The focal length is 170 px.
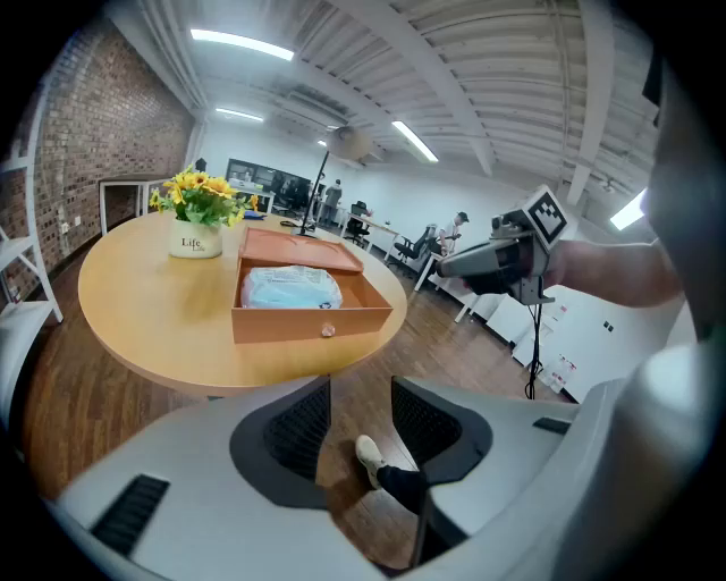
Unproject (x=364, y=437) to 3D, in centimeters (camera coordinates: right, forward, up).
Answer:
(-0.2, 68.8, -73.9)

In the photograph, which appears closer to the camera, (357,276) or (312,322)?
(312,322)

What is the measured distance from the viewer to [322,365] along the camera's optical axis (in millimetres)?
228

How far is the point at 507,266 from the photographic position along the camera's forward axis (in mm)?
185

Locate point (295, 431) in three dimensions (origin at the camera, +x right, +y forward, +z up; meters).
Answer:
(-0.031, 0.060, -0.064)

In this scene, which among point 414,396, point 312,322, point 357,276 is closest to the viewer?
point 414,396

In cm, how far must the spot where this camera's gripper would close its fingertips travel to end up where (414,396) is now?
3.5

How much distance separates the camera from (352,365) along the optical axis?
0.259m

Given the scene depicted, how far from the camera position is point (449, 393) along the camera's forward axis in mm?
75

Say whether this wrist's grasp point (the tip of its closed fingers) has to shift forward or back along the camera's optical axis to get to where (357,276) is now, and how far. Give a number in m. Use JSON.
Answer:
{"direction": "forward", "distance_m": 0.291}

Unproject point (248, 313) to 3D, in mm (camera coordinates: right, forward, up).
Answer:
(-140, 182, -31)

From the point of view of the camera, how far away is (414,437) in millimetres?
78

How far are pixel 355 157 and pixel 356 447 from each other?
119.1 cm

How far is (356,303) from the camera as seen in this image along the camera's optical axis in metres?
0.383

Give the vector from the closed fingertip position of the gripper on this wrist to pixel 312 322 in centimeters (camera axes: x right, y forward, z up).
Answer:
(-8.4, 12.9, 0.3)

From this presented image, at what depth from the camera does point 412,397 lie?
83 mm

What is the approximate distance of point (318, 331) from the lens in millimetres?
257

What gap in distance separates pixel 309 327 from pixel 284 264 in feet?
0.423

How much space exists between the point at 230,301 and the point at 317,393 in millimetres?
267

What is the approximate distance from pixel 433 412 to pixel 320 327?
0.691 ft

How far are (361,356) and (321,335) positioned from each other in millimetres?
74

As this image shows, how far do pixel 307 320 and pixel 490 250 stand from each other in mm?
261

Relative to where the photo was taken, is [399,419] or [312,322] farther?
[312,322]

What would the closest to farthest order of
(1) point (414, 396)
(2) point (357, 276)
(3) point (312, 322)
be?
(1) point (414, 396) < (3) point (312, 322) < (2) point (357, 276)

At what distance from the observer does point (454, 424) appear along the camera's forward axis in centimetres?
5.4
